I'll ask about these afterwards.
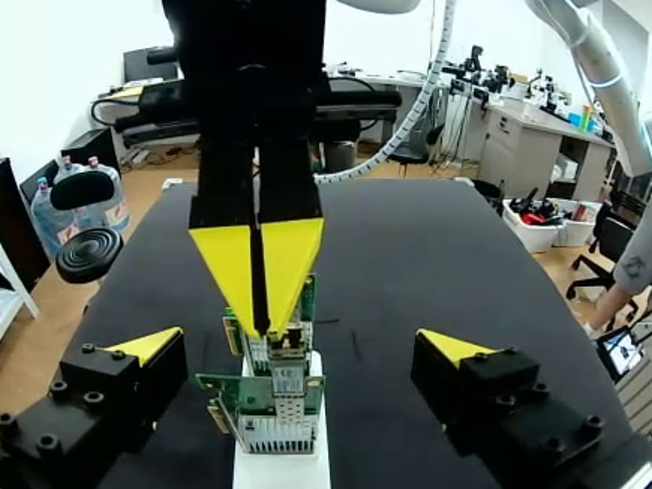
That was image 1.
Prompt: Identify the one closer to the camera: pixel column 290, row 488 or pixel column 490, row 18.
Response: pixel column 290, row 488

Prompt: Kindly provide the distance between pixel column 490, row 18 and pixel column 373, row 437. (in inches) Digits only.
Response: 134.9

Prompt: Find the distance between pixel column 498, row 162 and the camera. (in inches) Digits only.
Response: 70.4

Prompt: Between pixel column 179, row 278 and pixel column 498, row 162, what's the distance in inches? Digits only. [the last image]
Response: 78.9

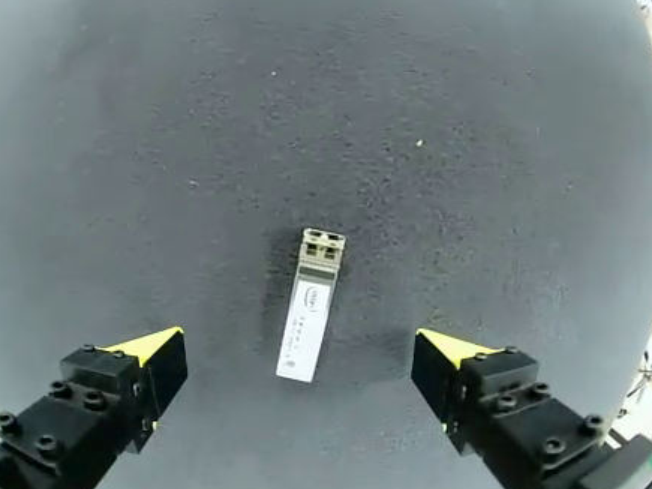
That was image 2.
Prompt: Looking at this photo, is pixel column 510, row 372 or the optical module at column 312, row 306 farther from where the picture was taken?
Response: optical module at column 312, row 306

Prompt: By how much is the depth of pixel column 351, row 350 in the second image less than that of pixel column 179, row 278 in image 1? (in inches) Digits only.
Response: 11.2

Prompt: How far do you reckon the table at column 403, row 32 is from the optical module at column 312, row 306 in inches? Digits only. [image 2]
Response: 4.5

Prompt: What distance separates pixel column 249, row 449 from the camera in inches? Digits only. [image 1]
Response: 7.8

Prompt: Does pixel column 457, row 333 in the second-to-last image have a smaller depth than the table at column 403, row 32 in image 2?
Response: no

